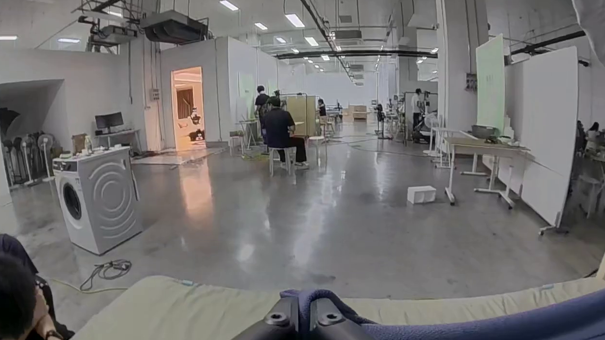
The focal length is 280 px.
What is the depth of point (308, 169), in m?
4.71
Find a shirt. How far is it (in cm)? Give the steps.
Position in the image: (279, 121)
Endpoints: (279, 107), (279, 148)
Size in pixels = 148 - 107 = 41 px
Actual size ~ 61.5 cm
Distance from the camera = focal length * actual size / size in pixels = 280 * 61.5 / 41 = 420.0 cm
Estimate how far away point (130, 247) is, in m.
2.08
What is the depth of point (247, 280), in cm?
173.9
